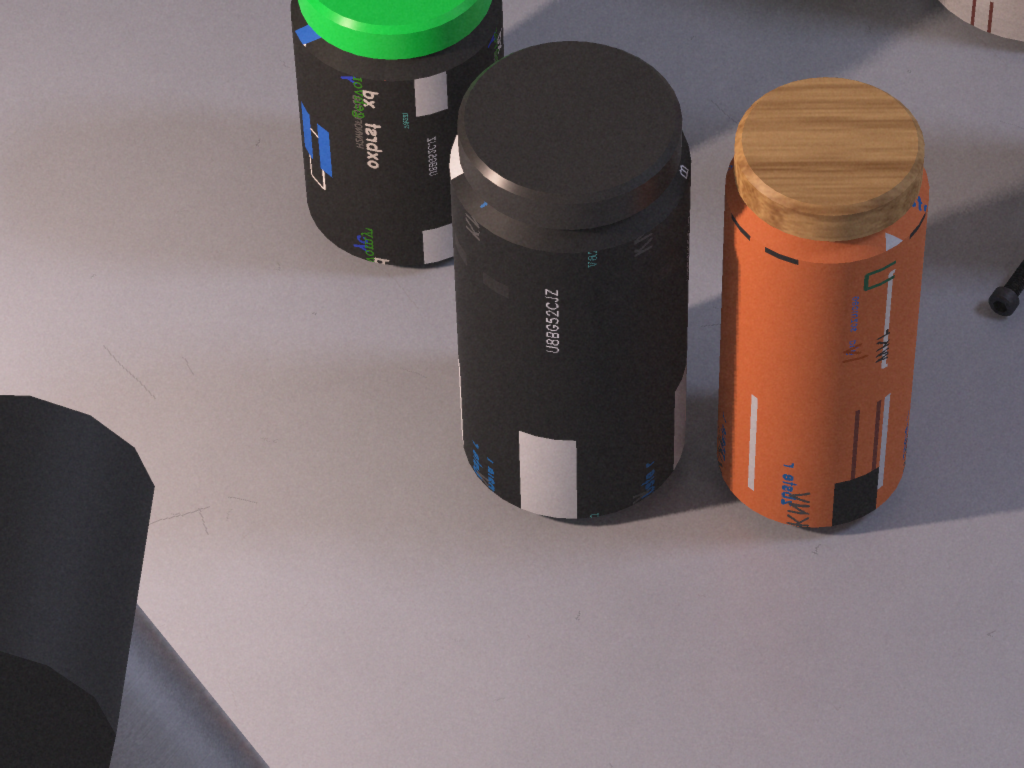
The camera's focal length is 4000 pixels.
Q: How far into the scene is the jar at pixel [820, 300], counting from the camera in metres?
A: Approx. 1.17 meters.
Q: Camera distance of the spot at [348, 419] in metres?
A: Approx. 1.29 meters.
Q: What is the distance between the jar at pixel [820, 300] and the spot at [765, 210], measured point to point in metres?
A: Approx. 0.03 meters.
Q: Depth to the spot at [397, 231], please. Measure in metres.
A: Approx. 1.32 meters.
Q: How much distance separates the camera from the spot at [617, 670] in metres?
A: Approx. 1.23 meters.
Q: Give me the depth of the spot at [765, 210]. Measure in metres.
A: Approx. 1.16 meters.
